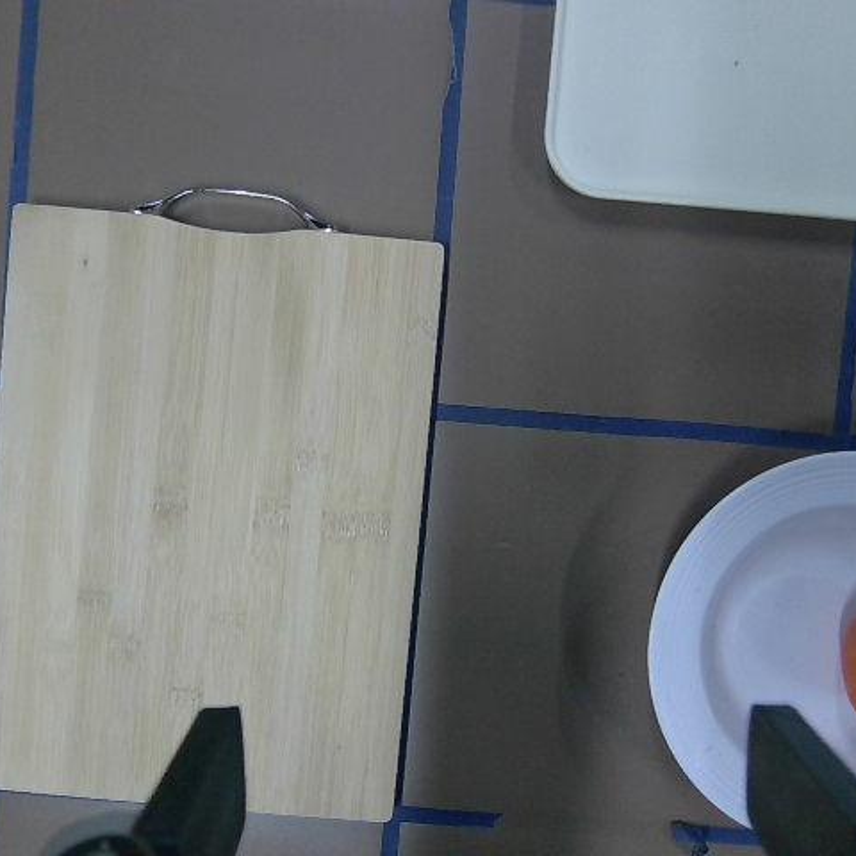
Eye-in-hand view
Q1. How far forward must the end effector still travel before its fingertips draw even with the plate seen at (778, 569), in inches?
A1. 12.3 inches

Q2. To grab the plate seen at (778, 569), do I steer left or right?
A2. Right

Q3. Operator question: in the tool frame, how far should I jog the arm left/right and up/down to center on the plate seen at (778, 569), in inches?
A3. Right: 7.6 inches; down: 2.2 inches

